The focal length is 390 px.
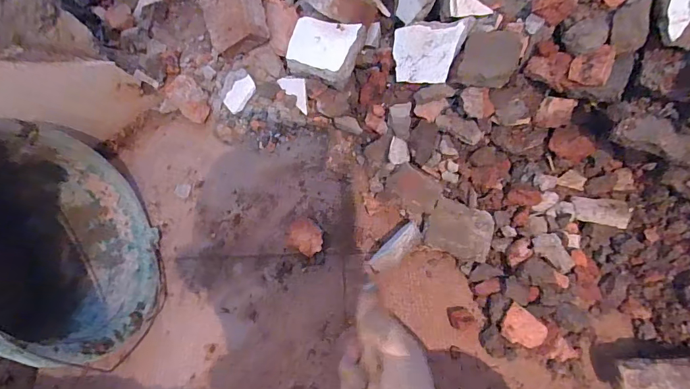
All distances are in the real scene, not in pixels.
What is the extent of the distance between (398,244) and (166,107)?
416mm

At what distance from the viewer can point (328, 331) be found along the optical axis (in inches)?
21.01

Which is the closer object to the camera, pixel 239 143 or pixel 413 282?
pixel 413 282

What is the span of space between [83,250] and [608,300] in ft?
2.397

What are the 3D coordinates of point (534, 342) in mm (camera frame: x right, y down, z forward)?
(242, 189, 503)

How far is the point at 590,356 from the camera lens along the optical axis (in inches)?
20.73

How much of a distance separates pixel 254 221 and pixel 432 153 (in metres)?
0.282

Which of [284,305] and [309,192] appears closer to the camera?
[284,305]

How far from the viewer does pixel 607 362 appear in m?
0.532

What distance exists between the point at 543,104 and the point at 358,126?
266 millimetres

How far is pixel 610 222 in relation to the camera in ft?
1.792

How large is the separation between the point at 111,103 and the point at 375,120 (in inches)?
14.99

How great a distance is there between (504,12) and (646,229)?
0.365 m

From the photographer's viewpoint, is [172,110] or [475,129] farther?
[172,110]

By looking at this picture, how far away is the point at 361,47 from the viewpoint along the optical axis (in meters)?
0.571

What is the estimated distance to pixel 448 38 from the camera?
1.738 feet

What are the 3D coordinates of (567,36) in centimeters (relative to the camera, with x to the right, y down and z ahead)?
(28.0, -19.8, 49.4)

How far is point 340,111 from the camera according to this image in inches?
22.51

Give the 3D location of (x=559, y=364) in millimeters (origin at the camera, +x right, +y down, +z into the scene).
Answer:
(283, 224, 518)

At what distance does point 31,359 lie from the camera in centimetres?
35.0

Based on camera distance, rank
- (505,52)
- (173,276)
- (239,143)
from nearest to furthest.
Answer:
1. (505,52)
2. (173,276)
3. (239,143)

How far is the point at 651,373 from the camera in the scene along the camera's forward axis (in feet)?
1.536

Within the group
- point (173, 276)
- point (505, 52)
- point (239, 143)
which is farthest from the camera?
point (239, 143)
